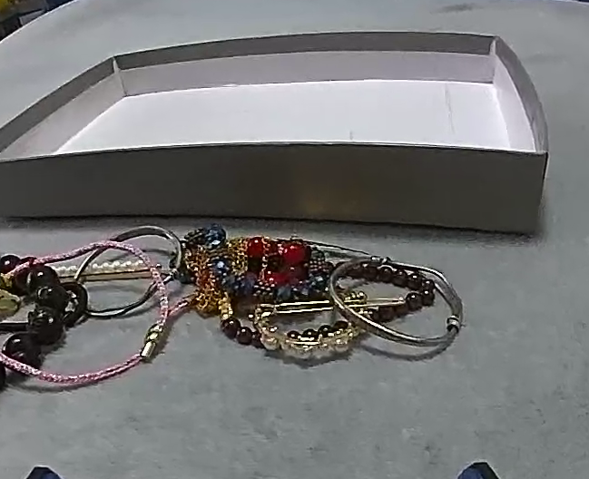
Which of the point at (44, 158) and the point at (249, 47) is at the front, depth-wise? the point at (44, 158)
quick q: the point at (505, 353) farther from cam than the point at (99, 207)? no
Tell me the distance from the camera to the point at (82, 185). around 10.0 inches
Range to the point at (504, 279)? around 7.7 inches
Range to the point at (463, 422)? around 5.7 inches
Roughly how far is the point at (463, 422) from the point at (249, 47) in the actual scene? around 12.6 inches
